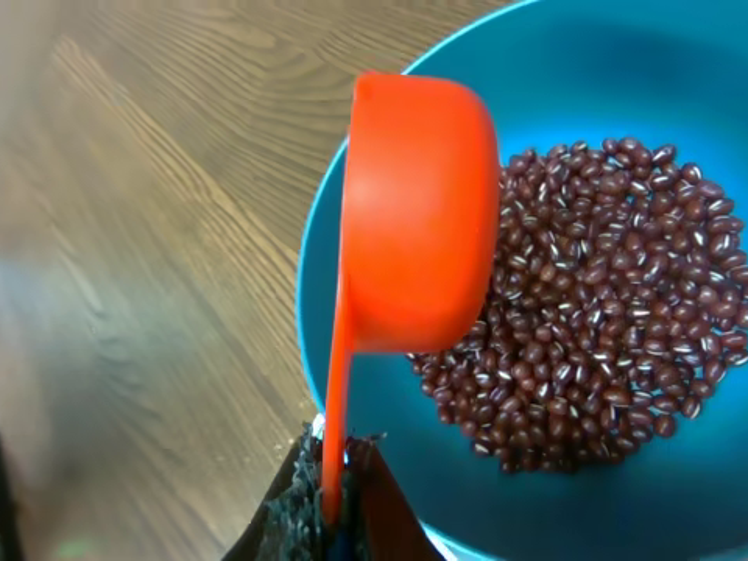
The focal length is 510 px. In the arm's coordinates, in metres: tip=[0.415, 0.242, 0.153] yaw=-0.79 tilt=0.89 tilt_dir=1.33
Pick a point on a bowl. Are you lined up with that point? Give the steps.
Bowl: pixel (712, 77)
Spot straight below the gripper: (508, 450)
Error right in the image ≈ 0.077 m
Error up in the image ≈ 0.106 m
Image right, in the arm's axes = (cos(yaw), sin(yaw)) = (cos(-0.79), sin(-0.79)) = (0.704, -0.710)
Image up, in the arm's axes = (-sin(yaw), cos(yaw)) = (0.710, 0.704)
Move = error right * image right + error up * image up = 0.077 * (0.704, -0.710) + 0.106 * (0.710, 0.704) = (0.129, 0.020) m
Target = tip + move = (0.415, 0.242) + (0.129, 0.020) = (0.544, 0.262) m
Length of the move = sqrt(0.129^2 + 0.020^2) = 0.131 m
Lined up (within 0.02 m)? 0.131 >= 0.02, so no
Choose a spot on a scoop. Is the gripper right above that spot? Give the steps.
Scoop: pixel (421, 173)
Spot straight below the gripper: (508, 450)
Error right in the image ≈ 0.021 m, after correcting for the viewing angle (in raw pixels, the point is left of the landing spot)
Error up in the image ≈ 0.051 m
Image right, in the arm's axes = (cos(yaw), sin(yaw)) = (cos(-0.79), sin(-0.79)) = (0.704, -0.710)
Image up, in the arm's axes = (-sin(yaw), cos(yaw)) = (0.710, 0.704)
Move = error right * image right + error up * image up = 0.021 * (0.704, -0.710) + 0.051 * (0.710, 0.704) = (0.051, 0.021) m
Target = tip + move = (0.415, 0.242) + (0.051, 0.021) = (0.466, 0.263) m
Length of the move = sqrt(0.051^2 + 0.021^2) = 0.055 m
Lined up (within 0.02 m)? 0.055 >= 0.02, so no
